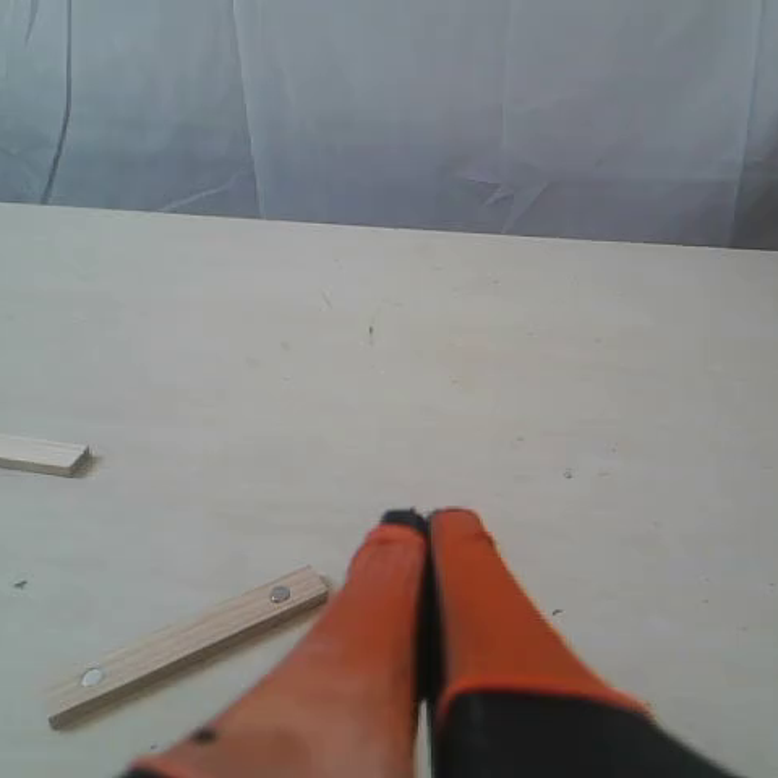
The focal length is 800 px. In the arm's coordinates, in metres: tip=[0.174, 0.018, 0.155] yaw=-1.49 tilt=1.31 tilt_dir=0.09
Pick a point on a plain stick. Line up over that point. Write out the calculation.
Plain stick: at (4, 449)
Spot straight below the gripper: below the picture
Gap right in the picture: about -0.214 m
Gap up in the picture: about 0.225 m
Picture right, in the arm's axes = (cos(yaw), sin(yaw)) = (cos(-1.49), sin(-1.49)) = (0.081, -0.997)
Picture up, in the arm's axes = (-sin(yaw), cos(yaw)) = (0.997, 0.081)
Move = gap right * picture right + gap up * picture up = -0.214 * (0.081, -0.997) + 0.225 * (0.997, 0.081) = (0.207, 0.232) m
New position = tip + move = (0.174, 0.018) + (0.207, 0.232) = (0.381, 0.250) m
Distance to move = sqrt(0.207^2 + 0.232^2) = 0.311 m
Lined up to begin with (within 0.02 m)? 0.311 >= 0.02, so no
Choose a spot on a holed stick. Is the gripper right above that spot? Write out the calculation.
Holed stick: at (188, 644)
Spot straight below the gripper: below the picture
Gap right in the picture: about -0.094 m
Gap up in the picture: about 0.115 m
Picture right, in the arm's axes = (cos(yaw), sin(yaw)) = (cos(-1.49), sin(-1.49)) = (0.081, -0.997)
Picture up, in the arm's axes = (-sin(yaw), cos(yaw)) = (0.997, 0.081)
Move = gap right * picture right + gap up * picture up = -0.094 * (0.081, -0.997) + 0.115 * (0.997, 0.081) = (0.107, 0.103) m
New position = tip + move = (0.174, 0.018) + (0.107, 0.103) = (0.281, 0.121) m
Distance to move = sqrt(0.107^2 + 0.103^2) = 0.149 m
Lined up (within 0.02 m)? 0.149 >= 0.02, so no
